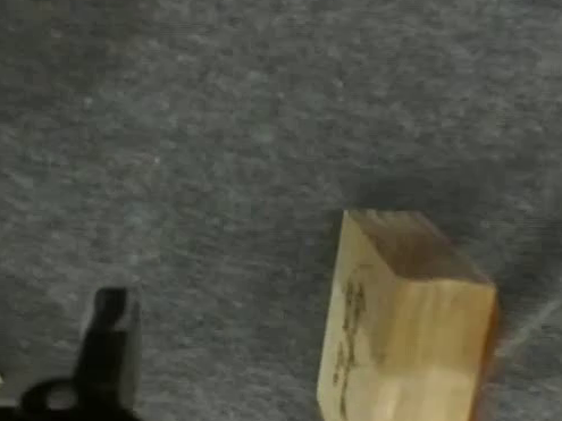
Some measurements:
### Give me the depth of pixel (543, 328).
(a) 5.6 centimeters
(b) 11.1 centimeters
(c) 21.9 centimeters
(c) 21.9 centimeters

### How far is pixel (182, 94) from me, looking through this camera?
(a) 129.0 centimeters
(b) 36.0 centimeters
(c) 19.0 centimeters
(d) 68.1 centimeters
(c) 19.0 centimeters

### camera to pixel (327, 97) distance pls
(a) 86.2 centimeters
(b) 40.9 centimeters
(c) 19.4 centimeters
(c) 19.4 centimeters

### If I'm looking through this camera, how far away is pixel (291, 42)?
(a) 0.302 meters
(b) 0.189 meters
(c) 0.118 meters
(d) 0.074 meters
(b) 0.189 meters

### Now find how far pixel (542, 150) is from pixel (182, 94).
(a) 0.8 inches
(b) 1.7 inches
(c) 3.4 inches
(c) 3.4 inches

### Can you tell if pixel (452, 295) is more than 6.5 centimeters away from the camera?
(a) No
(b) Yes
(b) Yes

